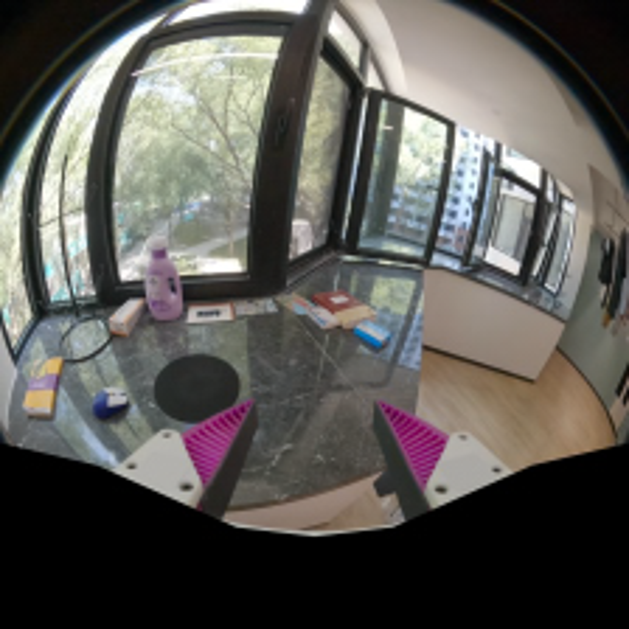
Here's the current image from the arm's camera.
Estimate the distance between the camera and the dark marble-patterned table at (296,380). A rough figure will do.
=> 23 inches
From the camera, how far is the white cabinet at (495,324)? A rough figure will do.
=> 73 inches
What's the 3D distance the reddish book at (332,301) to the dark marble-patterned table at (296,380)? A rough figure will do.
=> 16 inches
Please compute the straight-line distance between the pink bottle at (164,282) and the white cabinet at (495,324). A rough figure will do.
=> 98 inches
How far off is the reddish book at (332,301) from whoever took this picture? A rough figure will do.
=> 36 inches
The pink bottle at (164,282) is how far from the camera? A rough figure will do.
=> 26 inches
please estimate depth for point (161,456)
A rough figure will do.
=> 3 inches
